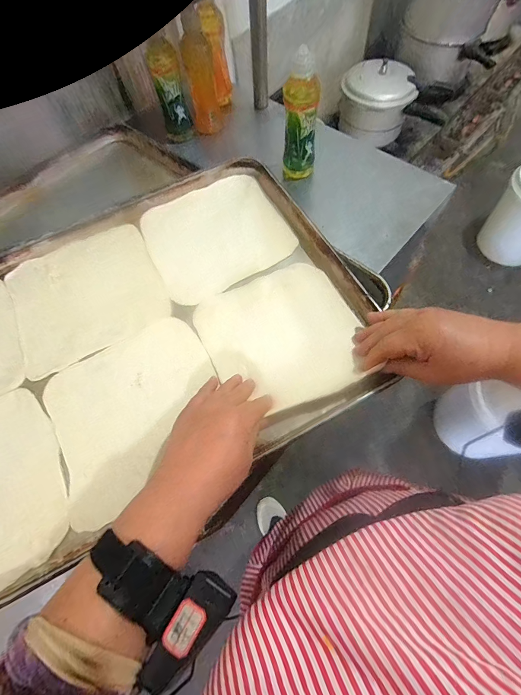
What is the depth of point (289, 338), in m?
0.39
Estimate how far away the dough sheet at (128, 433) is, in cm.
37.7
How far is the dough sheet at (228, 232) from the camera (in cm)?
47.3
